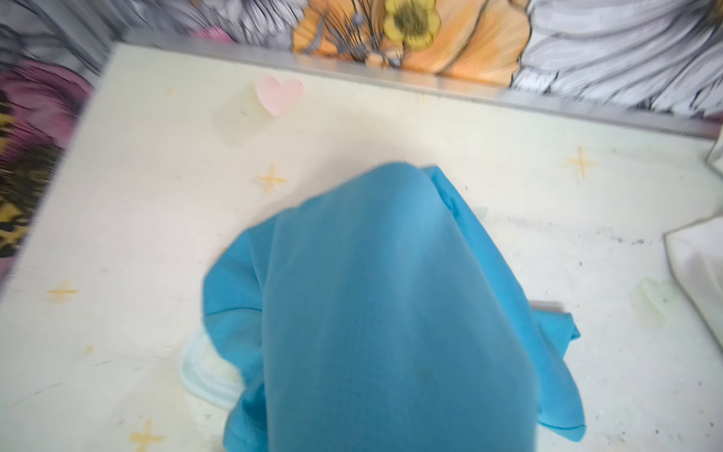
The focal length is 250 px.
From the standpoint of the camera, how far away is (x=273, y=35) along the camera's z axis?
30.1 cm

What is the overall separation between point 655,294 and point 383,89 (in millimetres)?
327

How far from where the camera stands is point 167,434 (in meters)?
0.198

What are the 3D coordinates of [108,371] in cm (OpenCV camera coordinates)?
(-19.9, 11.7, 20.6)

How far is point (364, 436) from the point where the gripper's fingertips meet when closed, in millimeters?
33

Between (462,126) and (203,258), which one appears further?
(462,126)

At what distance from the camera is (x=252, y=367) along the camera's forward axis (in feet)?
0.644

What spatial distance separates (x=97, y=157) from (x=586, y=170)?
50.4 centimetres

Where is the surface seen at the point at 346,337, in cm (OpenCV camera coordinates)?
(-0.2, 3.6, 8.2)

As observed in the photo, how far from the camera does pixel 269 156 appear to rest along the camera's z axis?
259 mm

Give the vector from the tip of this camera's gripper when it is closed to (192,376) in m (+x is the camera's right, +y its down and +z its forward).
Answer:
(-0.131, 0.071, 0.114)

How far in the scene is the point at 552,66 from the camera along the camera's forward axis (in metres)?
0.281

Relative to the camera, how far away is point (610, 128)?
28.6cm

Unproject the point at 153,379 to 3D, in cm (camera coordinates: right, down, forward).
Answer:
(-16.2, 12.3, 20.7)

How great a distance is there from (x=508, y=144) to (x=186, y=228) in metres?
0.336

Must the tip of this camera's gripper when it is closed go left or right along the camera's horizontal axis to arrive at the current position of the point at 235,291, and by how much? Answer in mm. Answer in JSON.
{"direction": "left", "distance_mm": 98}

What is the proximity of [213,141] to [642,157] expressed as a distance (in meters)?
0.461

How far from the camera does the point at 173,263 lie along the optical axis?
23.0cm

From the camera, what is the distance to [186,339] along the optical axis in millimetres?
215

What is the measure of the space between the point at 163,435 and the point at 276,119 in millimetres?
274

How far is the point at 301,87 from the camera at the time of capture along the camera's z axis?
281mm

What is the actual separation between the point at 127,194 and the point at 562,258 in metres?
0.424

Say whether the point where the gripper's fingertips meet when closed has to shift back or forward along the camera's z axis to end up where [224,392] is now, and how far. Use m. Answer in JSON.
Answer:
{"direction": "forward", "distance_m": 0.112}

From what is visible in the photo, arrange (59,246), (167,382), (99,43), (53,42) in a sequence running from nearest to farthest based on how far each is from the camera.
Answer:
(167,382) < (59,246) < (53,42) < (99,43)

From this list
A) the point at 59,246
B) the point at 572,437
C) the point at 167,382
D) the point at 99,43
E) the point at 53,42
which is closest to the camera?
the point at 572,437

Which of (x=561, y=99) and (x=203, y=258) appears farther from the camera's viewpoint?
(x=561, y=99)

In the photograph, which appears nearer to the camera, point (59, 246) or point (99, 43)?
point (59, 246)
